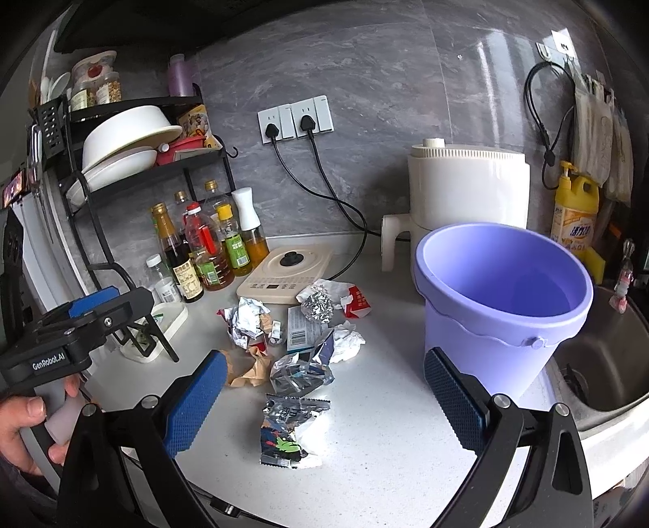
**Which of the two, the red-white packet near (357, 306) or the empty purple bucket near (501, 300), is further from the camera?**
the red-white packet

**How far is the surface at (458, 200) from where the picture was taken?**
28.8 cm

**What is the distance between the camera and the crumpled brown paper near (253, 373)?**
29.7 cm

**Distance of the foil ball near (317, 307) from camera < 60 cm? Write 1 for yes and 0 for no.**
1

